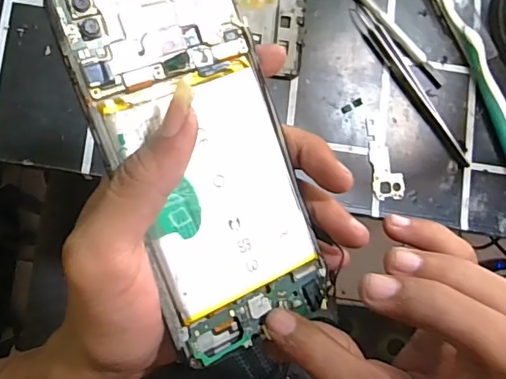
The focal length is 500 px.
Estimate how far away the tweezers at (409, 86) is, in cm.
38.5
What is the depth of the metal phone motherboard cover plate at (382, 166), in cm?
37.5
